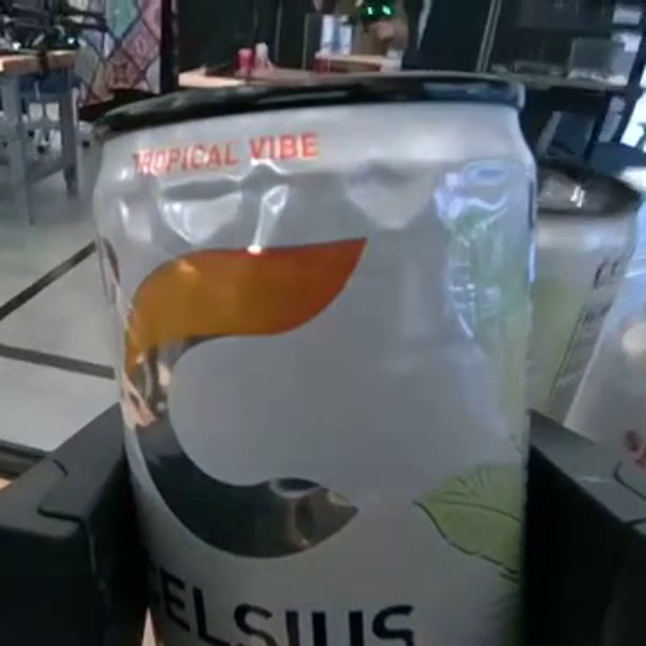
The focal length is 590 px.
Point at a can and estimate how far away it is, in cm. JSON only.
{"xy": [314, 248], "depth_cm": 6.0}
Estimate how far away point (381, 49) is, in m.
2.991
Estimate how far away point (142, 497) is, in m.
0.075
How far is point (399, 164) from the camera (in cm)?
6.0
